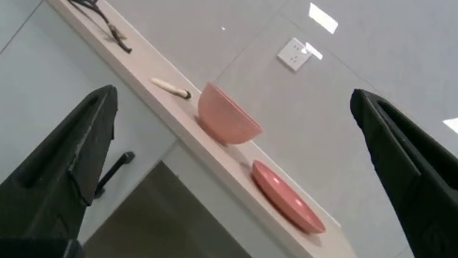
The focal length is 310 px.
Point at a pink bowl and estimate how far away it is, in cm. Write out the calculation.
Pixel: (224, 120)
Edge pixels: (199, 98), (246, 141)
Span in pixels = sqrt((246 - 199)**2 + (141 - 98)**2) = 64 px
Physical span ~ 12.2 cm
Depth = focal length * physical span / span in pixels = 310 * 12.2 / 64 = 59.1 cm
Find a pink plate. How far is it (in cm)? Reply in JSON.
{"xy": [293, 207], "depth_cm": 48.9}
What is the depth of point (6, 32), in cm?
60.7
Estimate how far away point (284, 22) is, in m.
1.042
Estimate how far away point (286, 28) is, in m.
1.039
